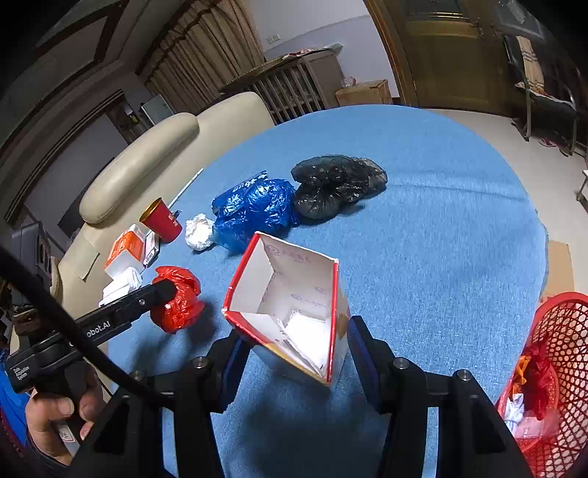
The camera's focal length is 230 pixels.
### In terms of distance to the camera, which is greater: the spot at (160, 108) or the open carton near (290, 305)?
That would be the spot at (160, 108).

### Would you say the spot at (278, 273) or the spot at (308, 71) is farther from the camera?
The more distant is the spot at (308, 71).

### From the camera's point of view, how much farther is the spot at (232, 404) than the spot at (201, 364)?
Roughly 95 mm.

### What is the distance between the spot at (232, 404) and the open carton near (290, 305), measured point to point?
Around 118 mm, point to point.

